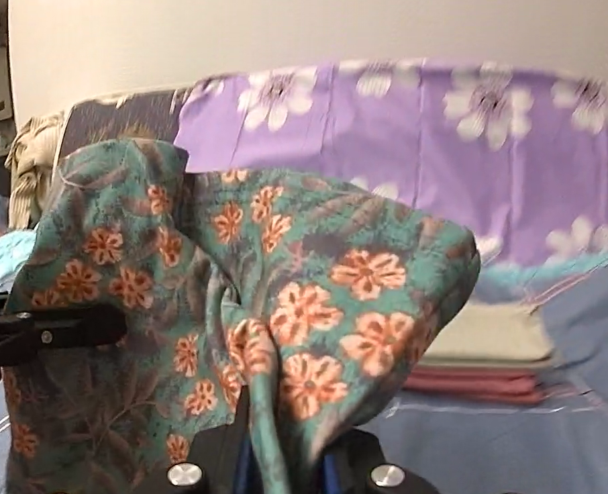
What is the direct line distance between the spot at (198,12) and the spot at (356,341), in centimetres?
144.2 centimeters

What is the direct line distance between the spot at (408,480) and the spot at (184,288), in centimetres?
10.2 centimeters

What is the direct line distance between the spot at (272,226) and the spot at (90,225), in centimetres?
7.1 centimeters

The spot at (90,225) closer than the spot at (588,213)?
yes

Report the depth difference of the spot at (198,12) with respect to the spot at (272,226). Use centimetres.
107.8 centimeters

